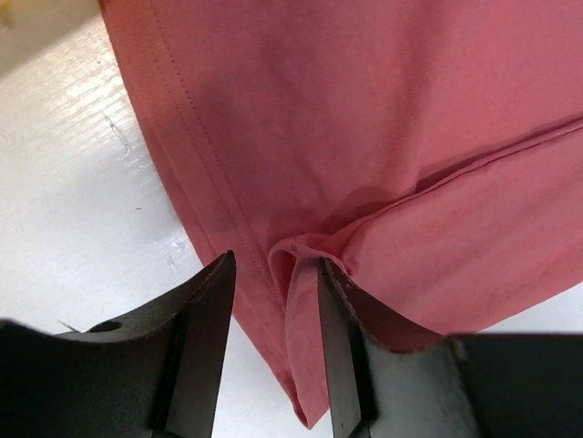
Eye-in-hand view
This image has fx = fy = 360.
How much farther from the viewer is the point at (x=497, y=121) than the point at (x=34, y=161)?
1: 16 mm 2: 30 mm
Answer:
2
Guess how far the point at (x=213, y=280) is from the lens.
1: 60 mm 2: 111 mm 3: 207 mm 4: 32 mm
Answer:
2
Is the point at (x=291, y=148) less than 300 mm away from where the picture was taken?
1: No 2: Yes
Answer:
2
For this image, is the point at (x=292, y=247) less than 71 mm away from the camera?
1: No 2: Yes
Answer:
1
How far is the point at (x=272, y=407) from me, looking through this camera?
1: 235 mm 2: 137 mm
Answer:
1
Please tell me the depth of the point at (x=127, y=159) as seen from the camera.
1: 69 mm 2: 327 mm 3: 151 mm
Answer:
3
